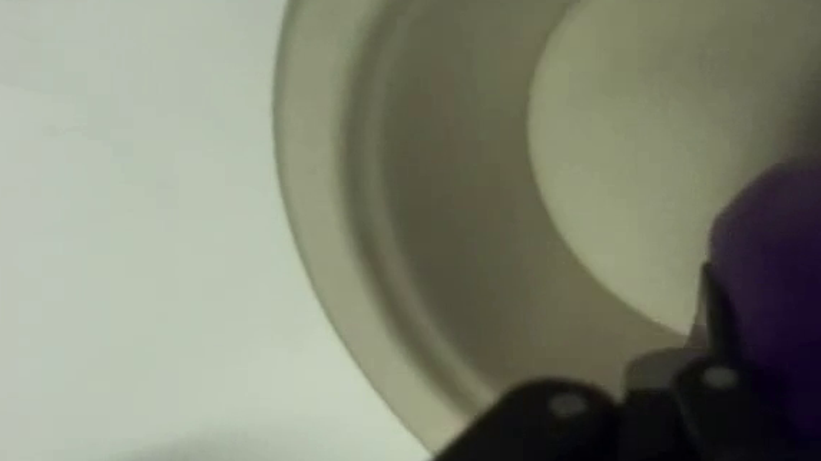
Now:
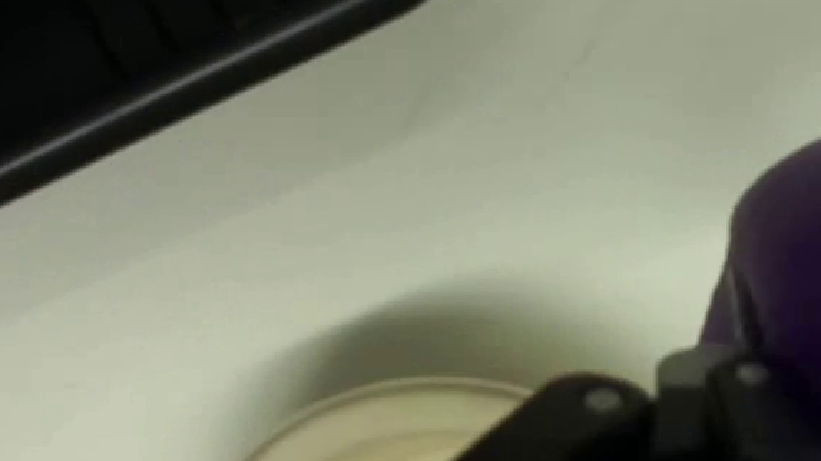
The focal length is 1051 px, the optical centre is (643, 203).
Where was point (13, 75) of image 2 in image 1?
out of view
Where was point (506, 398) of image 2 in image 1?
out of view
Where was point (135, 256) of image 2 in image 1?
out of view
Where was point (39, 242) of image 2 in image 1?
out of view
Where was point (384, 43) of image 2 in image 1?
out of view
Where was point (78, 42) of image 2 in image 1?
out of view
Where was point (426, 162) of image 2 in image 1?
out of view
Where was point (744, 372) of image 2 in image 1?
on the gripper
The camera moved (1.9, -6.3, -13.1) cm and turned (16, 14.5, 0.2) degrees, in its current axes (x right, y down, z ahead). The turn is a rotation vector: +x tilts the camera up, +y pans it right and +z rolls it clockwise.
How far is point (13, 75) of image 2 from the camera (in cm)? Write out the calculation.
Same point in image 1: out of view, so can't triangulate
Estimated depth: about 29.4 cm
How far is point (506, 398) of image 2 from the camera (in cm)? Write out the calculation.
Same point in image 1: out of view, so can't triangulate
Estimated depth: about 26.7 cm
